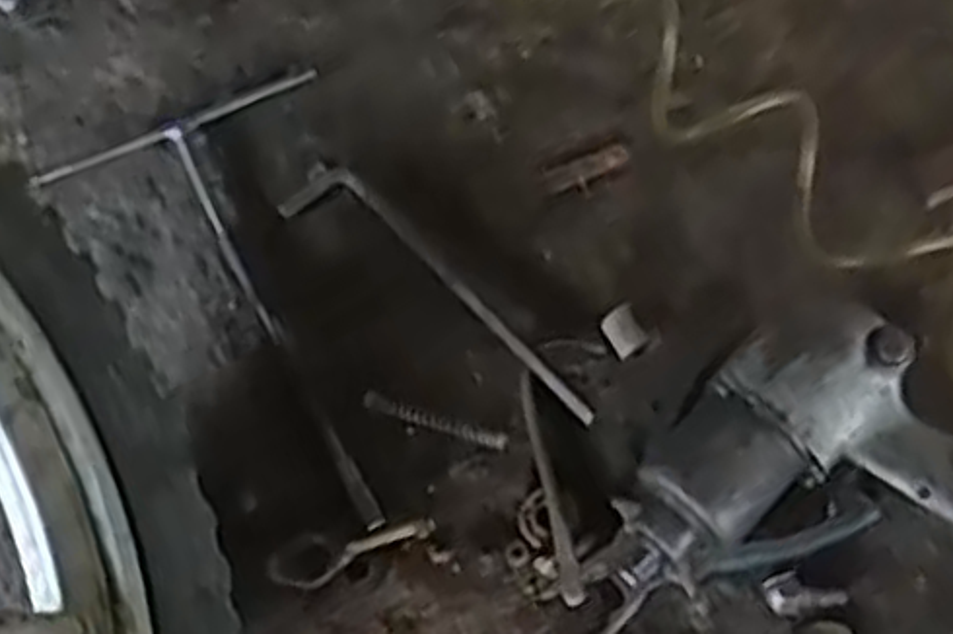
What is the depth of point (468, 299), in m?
0.70
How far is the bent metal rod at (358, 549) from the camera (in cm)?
65.0
